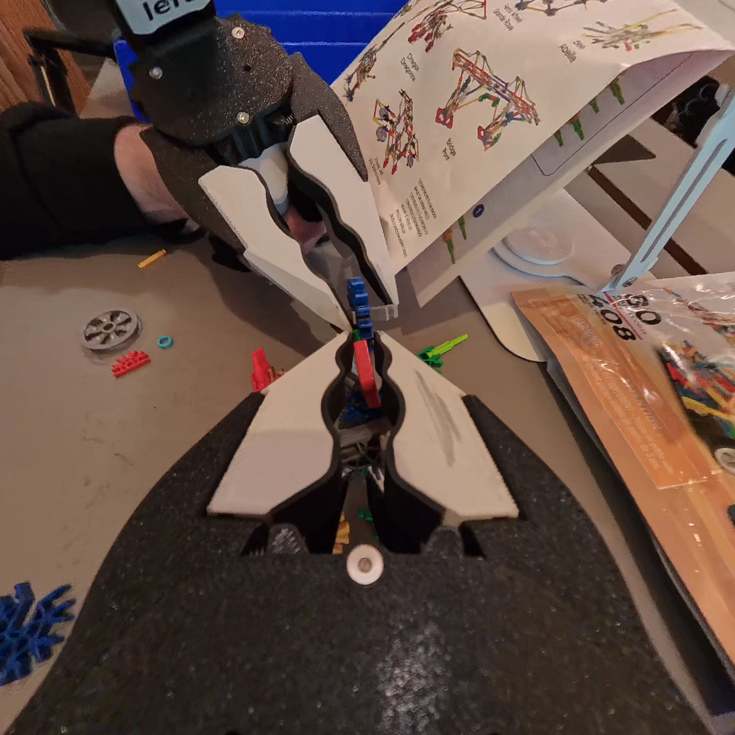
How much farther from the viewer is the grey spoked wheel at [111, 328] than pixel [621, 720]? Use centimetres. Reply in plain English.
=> The grey spoked wheel at [111, 328] is farther from the camera than pixel [621, 720] by 18.4 centimeters.
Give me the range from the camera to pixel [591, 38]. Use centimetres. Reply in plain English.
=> Looking through the camera, pixel [591, 38] is about 11.1 centimeters away.
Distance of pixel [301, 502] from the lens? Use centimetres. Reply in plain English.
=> From the lens, pixel [301, 502] is about 6.6 centimeters away.
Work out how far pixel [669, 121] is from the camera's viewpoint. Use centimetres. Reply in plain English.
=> The depth of pixel [669, 121] is 128.8 centimeters.
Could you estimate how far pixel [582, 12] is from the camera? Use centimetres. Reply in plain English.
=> Pixel [582, 12] has a depth from the camera of 11.6 centimeters.
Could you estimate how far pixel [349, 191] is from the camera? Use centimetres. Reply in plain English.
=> Along the camera's viewing axis, pixel [349, 191] is 15.3 centimeters out.
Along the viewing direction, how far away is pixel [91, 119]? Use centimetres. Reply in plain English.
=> Pixel [91, 119] is at a depth of 22.5 centimeters.
